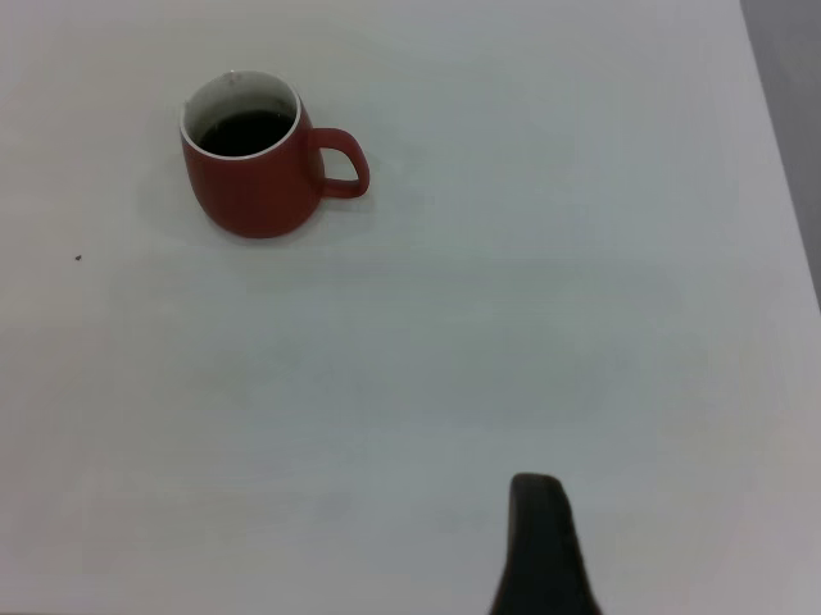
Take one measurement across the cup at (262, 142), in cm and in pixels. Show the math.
True span ≈ 11.4 cm
Edge pixels: (227, 73), (303, 221)
Apparent span = √((303 − 227)² + (221 − 73)²) = 166 px
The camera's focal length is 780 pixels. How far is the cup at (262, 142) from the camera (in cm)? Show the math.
Distance = focal length × true span / apparent span = 780 × 11.4 / 166 = 53.6 cm
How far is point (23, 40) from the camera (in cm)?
67.3
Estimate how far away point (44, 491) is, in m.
0.478
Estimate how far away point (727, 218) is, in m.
0.594
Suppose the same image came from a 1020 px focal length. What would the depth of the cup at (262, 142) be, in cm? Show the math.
Distance = focal length × true span / apparent span = 1020 × 11.4 / 166 = 70.0 cm
